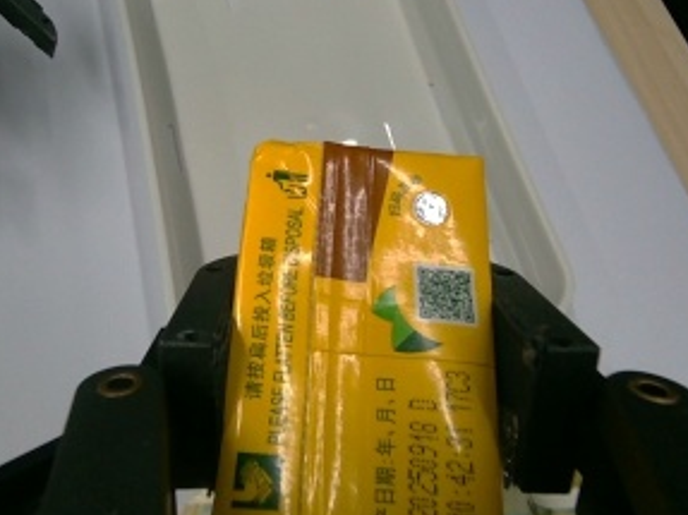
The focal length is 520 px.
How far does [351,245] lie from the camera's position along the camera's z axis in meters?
0.088

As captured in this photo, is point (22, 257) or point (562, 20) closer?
point (22, 257)

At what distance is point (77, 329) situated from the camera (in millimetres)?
266

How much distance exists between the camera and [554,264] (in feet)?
0.943

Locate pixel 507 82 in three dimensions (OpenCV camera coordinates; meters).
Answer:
(0.110, -0.119, 0.363)

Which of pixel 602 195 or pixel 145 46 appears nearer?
pixel 145 46

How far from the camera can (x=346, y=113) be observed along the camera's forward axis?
33.2cm

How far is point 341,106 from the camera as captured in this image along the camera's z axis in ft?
1.094

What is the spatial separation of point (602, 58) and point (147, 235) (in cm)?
33.5

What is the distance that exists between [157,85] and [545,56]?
26.6 centimetres

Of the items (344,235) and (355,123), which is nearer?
(344,235)

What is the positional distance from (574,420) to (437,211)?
0.126 feet

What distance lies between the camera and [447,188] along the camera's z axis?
0.093 m

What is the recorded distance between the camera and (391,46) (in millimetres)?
354

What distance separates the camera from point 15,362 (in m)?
0.256

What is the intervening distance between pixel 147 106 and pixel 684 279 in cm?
33.6

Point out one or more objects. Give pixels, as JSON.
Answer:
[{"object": "yellow drink carton", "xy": [363, 329]}]

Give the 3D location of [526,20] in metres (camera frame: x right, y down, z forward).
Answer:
(0.130, -0.171, 0.384)
